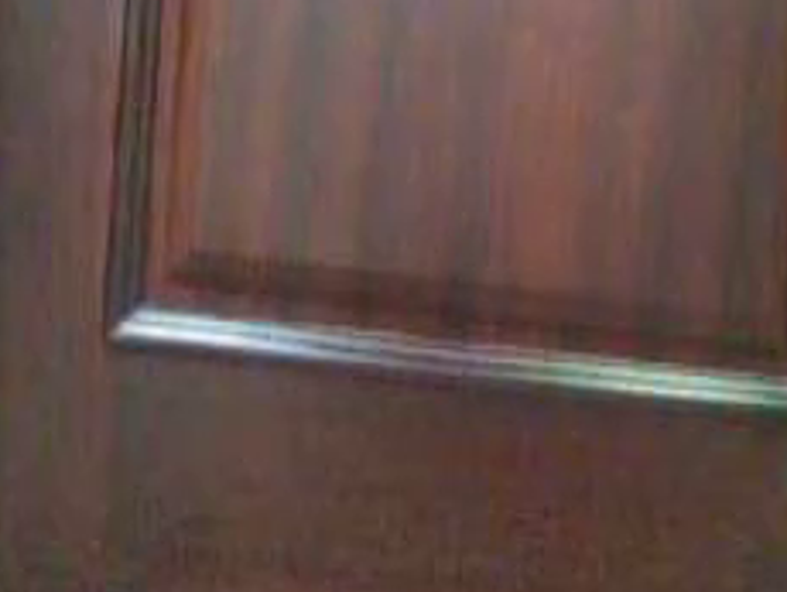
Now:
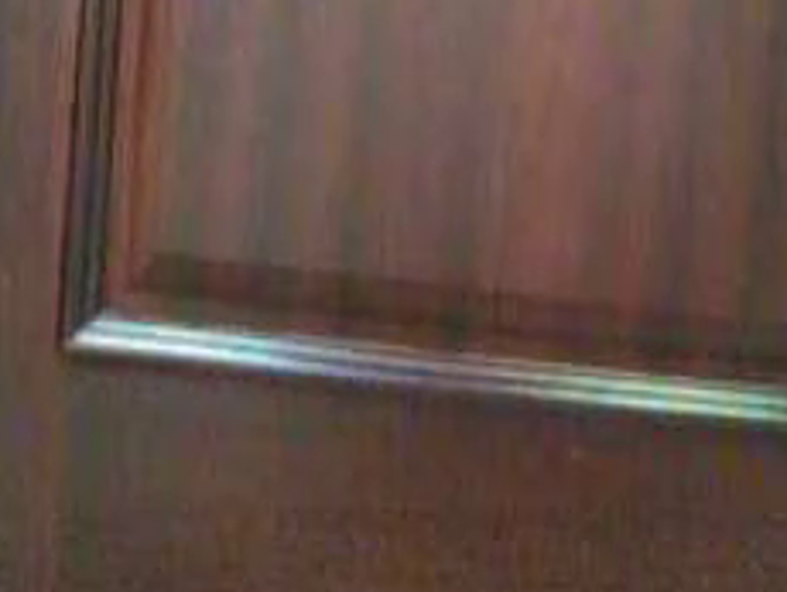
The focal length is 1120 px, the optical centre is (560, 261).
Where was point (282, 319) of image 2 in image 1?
[306, 312]
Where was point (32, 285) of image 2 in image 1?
[80, 280]
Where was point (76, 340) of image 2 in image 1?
[120, 331]
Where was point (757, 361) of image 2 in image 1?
[737, 350]
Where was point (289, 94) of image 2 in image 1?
[312, 107]
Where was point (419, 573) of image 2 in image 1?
[429, 541]
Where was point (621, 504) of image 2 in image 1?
[612, 480]
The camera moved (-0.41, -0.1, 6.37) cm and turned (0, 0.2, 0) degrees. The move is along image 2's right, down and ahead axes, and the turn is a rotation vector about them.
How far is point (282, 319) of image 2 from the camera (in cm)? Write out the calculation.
Match in image 1: (306, 312)
Lens distortion: small, but non-square pixels can throw off triangulation
Depth ≈ 61.6 cm
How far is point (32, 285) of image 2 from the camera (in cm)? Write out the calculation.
Match in image 1: (80, 280)
Lens distortion: small
Without the rotation = (80, 280) rotated by (0, -0.2, 0) degrees = (75, 280)
Parallax in x = 75 − 32 = 43 px
Pixels from centre = 75 − 560 = -485 px
Depth = (focal length × move right − pixels from centre × move ahead) ÷ parallax = (1120 × (-0.41) − (-485) × 6.37) ÷ 43 = (-459.2 − (-3089.45)) ÷ 43 = 2630.25 ÷ 43 = 61.2 cm
